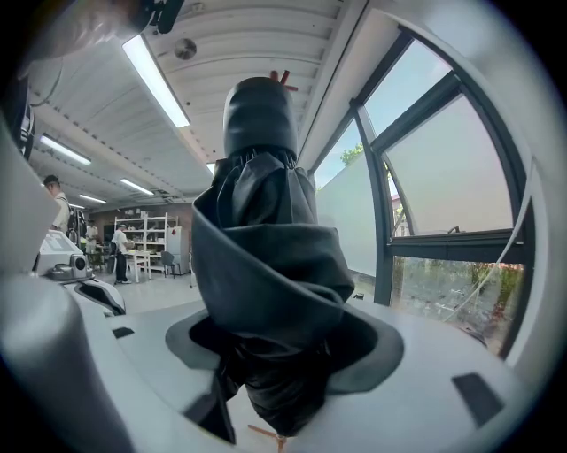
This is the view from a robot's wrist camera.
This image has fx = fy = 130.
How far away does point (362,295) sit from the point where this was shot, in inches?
I'd say 39.8 in.
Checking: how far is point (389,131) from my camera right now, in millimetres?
The depth is 712 mm.
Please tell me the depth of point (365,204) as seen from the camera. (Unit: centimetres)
That's 119.1 cm.
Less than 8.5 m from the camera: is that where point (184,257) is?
Yes.
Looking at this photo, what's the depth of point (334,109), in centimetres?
Estimated at 119.2 cm.
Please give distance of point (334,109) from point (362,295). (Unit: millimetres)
About 1990 mm.
